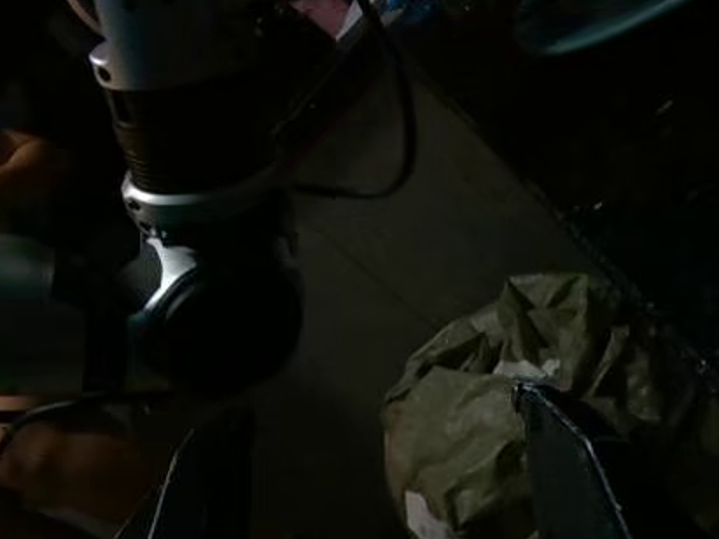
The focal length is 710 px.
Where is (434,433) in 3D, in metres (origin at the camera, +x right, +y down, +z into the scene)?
(0.103, 0.223, 0.964)

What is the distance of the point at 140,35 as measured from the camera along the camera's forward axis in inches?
10.09

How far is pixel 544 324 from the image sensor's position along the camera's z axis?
98.2cm

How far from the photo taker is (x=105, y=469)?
3.164ft

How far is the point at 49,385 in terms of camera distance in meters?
0.292

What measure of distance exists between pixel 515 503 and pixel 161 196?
2.371ft

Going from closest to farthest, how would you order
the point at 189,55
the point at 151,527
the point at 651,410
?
the point at 151,527
the point at 189,55
the point at 651,410

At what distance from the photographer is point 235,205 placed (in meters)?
0.293

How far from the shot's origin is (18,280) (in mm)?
276

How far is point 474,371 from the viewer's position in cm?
102.6

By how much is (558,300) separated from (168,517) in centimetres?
96.9

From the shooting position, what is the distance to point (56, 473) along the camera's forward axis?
3.129 ft

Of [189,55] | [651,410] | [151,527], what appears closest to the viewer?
[151,527]

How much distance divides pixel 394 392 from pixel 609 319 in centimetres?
35.8

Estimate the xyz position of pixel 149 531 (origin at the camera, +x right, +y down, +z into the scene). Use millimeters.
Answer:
(-23, 28, 75)

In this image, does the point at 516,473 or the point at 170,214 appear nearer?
the point at 170,214

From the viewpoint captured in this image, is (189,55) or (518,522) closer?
(189,55)

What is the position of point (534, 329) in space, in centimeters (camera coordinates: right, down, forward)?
(24.3, 8.3, 99.1)

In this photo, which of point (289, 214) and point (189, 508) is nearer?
point (189, 508)

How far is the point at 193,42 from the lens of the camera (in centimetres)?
26.1

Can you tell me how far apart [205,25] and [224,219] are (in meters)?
0.076

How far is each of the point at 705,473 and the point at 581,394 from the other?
0.176 m

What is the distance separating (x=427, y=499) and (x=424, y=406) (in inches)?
5.06
